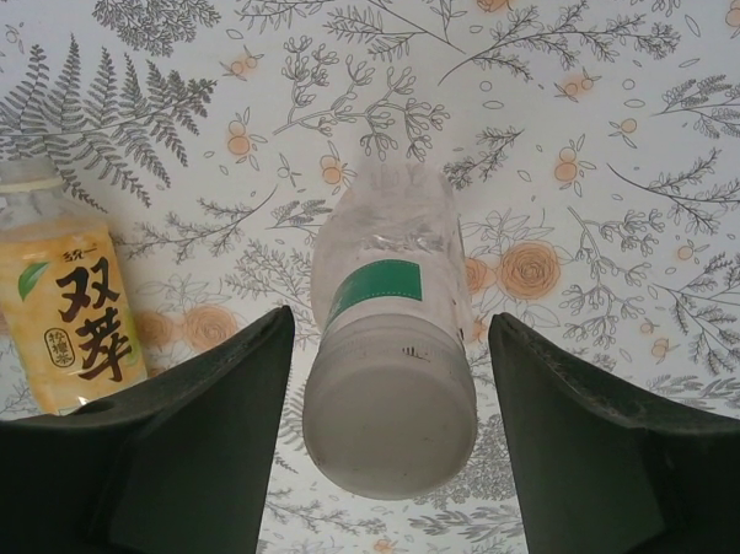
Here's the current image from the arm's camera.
Question: If you reflected this image in a mirror held along its bottom edge, would the reflection show the yellow bottle at (64, 301) to the right or left of the white cap at (389, 407)?
Answer: left

Question: Which of the yellow bottle at (64, 301) or the white cap at (389, 407) does not have the other one to its right, from the camera's view?
Answer: the white cap

